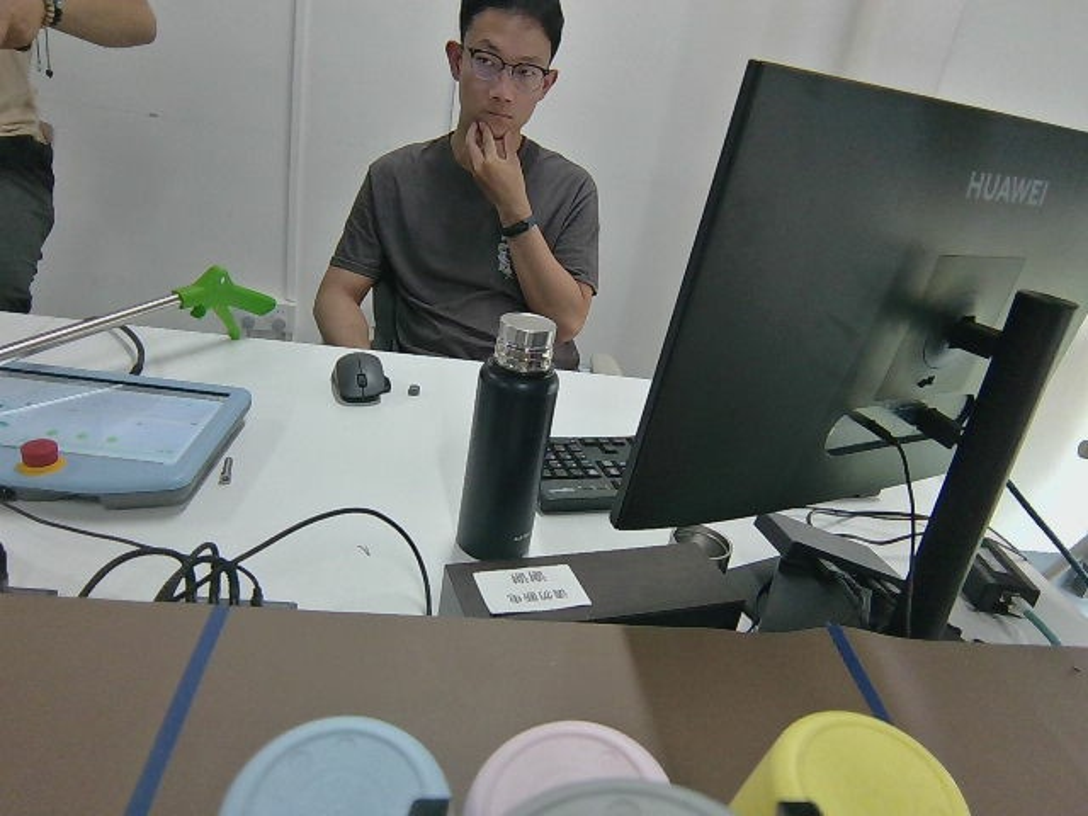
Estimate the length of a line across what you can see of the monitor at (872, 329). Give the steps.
Real size ~ 31.4 cm
Edge pixels: (821, 500), (942, 100)
Size in pixels = sqrt((942 - 821)**2 + (500 - 100)**2) = 418 px
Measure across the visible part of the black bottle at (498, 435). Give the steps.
Real size ~ 6.6 cm
Edge pixels: (471, 431), (545, 442)
Size in pixels = sqrt((545 - 471)**2 + (442 - 431)**2) = 75 px
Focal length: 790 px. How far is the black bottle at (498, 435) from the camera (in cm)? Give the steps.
Distance from the camera = focal length * real size / size in pixels = 790 * 6.6 / 75 = 69.5 cm
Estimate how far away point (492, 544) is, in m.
0.716
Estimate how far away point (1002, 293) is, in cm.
62.4
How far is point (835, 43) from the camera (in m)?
1.887
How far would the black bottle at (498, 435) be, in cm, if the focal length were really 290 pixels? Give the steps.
Distance from the camera = focal length * real size / size in pixels = 290 * 6.6 / 75 = 25.5 cm
